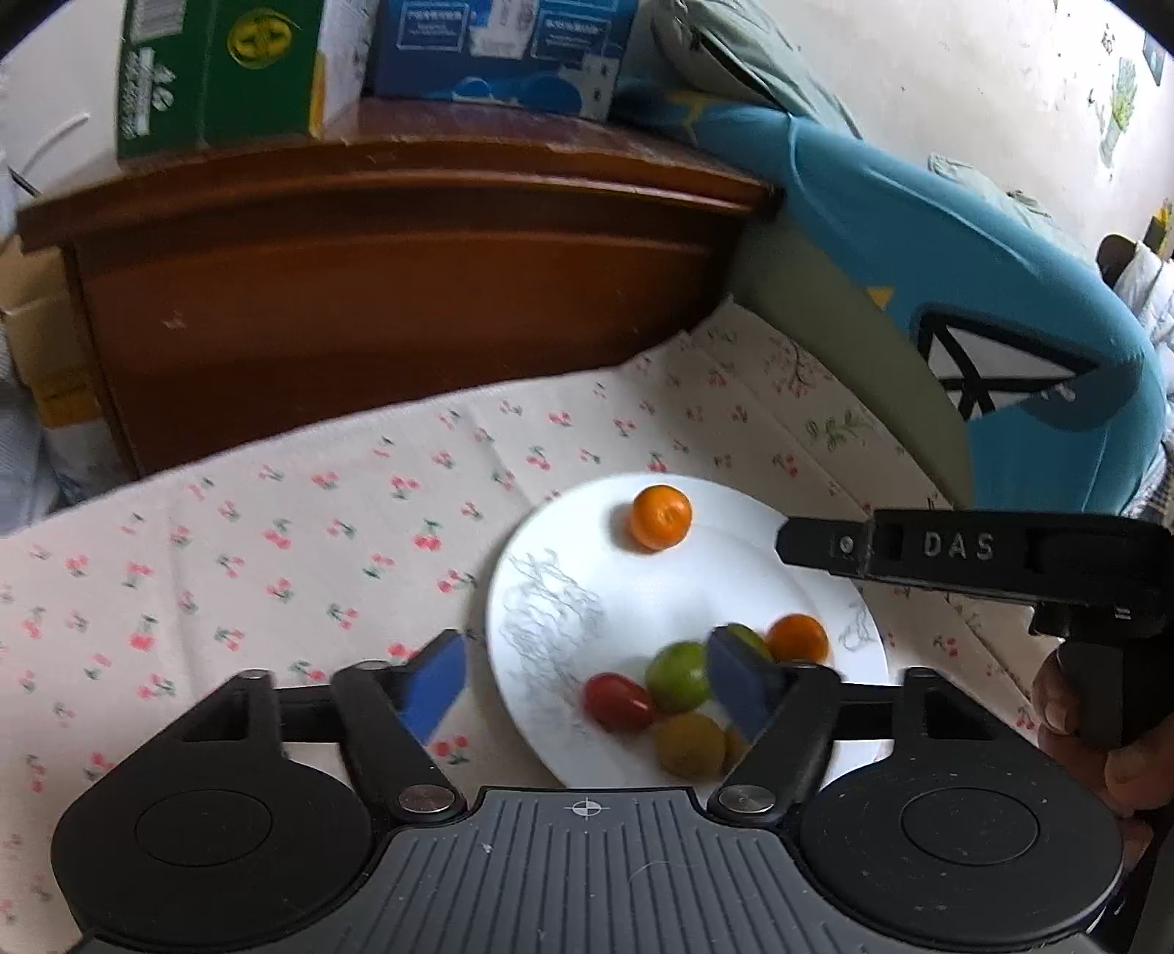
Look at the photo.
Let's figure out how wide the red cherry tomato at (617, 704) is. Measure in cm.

2.8 cm.

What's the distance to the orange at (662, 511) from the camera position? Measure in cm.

27.6 cm.

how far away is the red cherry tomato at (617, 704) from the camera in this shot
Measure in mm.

208 mm.

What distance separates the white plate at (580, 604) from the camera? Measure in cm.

25.6 cm.

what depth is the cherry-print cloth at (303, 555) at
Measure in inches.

9.5 in.

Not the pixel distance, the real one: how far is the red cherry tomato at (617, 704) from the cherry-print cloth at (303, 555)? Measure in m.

0.163 m.

